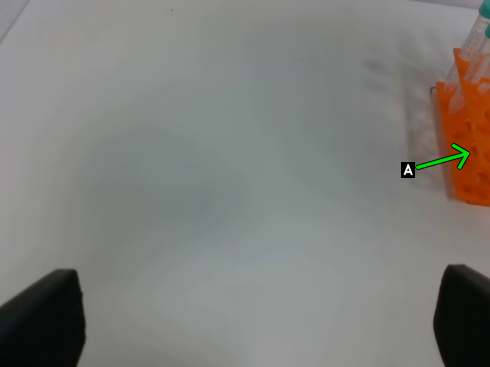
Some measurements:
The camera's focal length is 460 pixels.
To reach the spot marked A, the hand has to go right.
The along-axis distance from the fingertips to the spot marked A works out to 345 millimeters.
